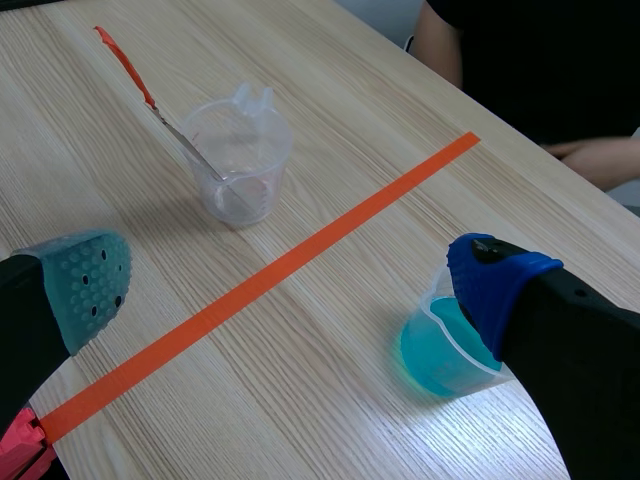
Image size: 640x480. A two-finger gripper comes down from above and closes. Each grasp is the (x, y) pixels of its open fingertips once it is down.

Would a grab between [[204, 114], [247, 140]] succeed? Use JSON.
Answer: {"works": true}

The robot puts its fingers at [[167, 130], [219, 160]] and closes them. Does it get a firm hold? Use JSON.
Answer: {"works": true}

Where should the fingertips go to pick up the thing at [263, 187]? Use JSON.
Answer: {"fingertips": [[196, 203], [226, 172]]}

